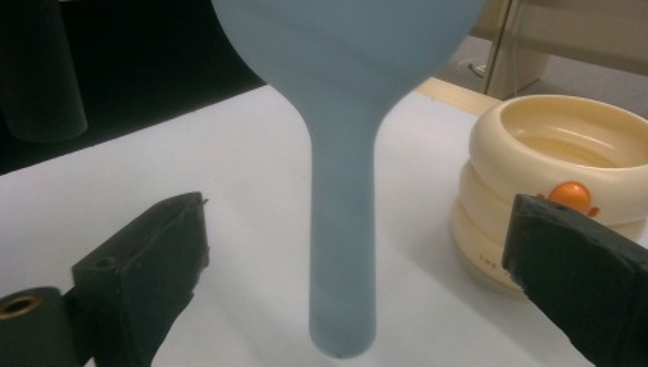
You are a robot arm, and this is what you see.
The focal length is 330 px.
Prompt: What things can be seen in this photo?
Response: Blue-grey paddle-shaped object, cream cup, white tabletop, dark gripper fingers

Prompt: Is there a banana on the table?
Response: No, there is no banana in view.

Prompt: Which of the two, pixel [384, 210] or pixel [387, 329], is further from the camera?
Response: pixel [384, 210]

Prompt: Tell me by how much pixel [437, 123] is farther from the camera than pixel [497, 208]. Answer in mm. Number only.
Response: 188

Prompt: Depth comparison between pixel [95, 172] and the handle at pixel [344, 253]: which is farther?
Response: pixel [95, 172]

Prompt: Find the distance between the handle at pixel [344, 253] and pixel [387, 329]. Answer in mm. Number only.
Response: 108

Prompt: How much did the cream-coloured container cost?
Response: Can't tell from the photo

